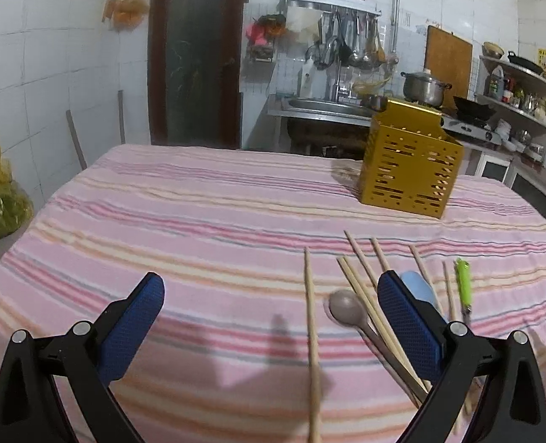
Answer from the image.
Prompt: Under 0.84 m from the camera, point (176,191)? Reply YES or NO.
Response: YES

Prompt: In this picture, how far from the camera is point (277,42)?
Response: 1.29 m

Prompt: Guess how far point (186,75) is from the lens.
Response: 1.42 m

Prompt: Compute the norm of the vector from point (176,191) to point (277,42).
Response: 1.38 m

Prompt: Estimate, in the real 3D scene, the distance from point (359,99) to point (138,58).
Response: 1.49 m

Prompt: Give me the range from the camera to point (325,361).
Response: 0.18 m

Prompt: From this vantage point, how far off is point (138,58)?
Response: 1.31 m

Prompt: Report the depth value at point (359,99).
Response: 1.43 m

